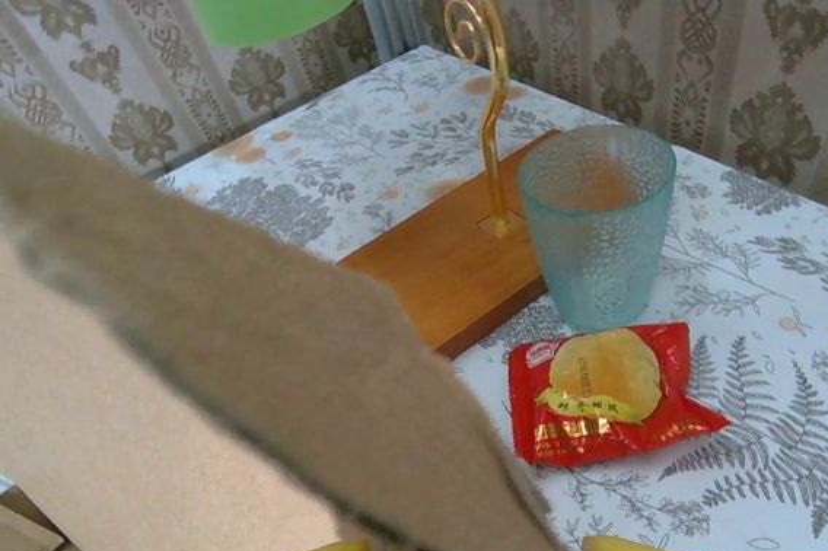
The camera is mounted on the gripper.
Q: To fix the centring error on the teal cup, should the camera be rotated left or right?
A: right
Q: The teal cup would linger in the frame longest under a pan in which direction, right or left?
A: right
